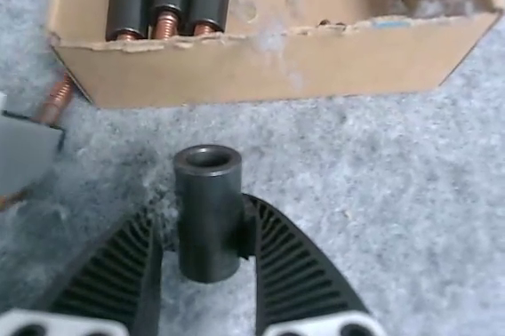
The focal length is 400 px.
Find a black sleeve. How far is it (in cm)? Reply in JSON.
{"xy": [209, 214], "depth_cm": 10.5}
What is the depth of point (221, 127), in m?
0.175
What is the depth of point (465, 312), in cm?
14.0
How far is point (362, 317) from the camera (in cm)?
7.6
